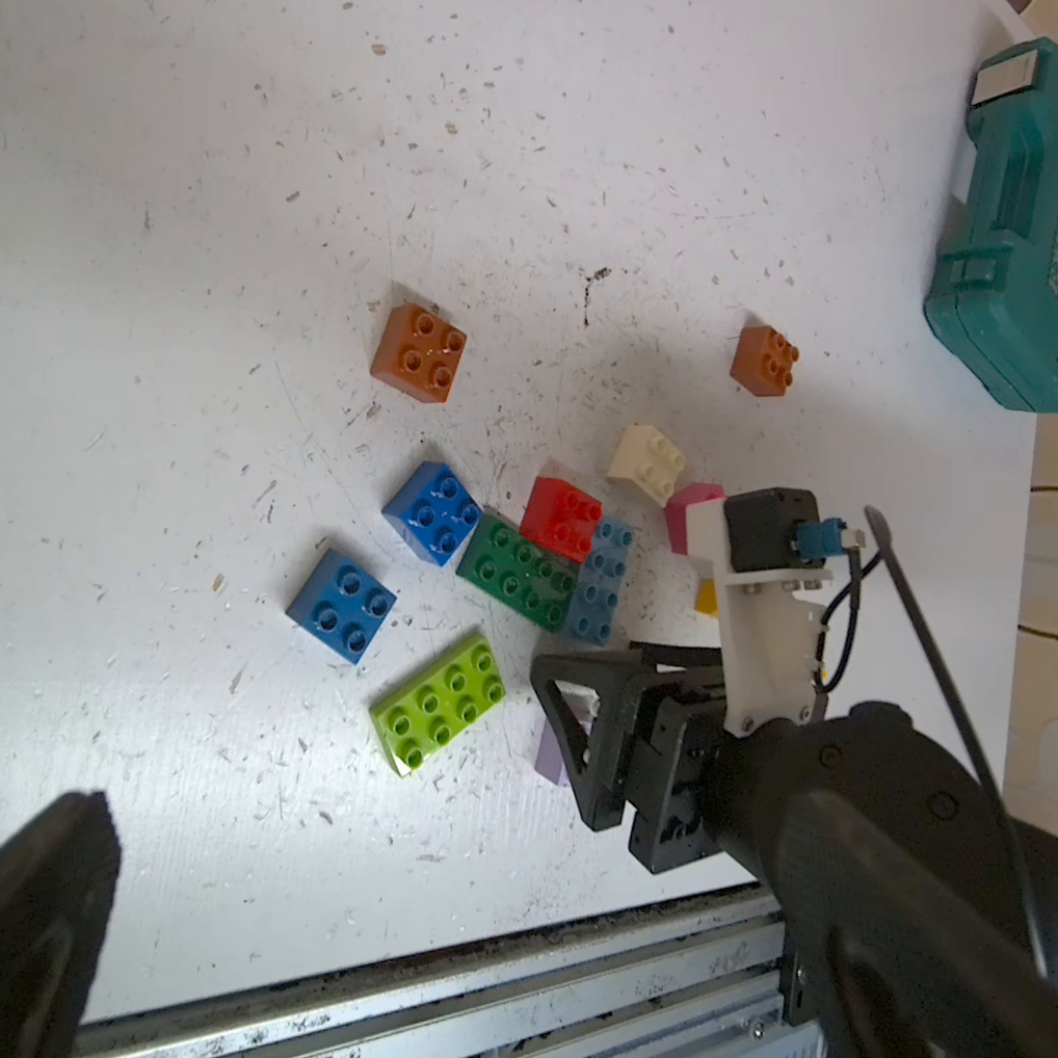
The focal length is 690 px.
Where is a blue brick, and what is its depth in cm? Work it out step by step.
Position in the image: (339, 605)
Opposite edges: (307, 580), (379, 630)
Apparent size = √((379 − 307)² + (630 − 580)²) = 88 px
Physical size ≈ 3.6 cm
Depth = focal length × physical size ÷ apparent size = 690 × 3.6 ÷ 88 = 28.2 cm
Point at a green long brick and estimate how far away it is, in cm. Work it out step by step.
Position in the image: (449, 695)
Opposite edges: (383, 746), (495, 662)
Apparent size = √((495 − 383)² + (746 − 662)²) = 140 px
Physical size ≈ 6.2 cm
Depth = focal length × physical size ÷ apparent size = 690 × 6.2 ÷ 140 = 30.6 cm
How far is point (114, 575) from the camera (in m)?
0.26
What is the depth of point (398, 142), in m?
0.31
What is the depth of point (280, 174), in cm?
28.6
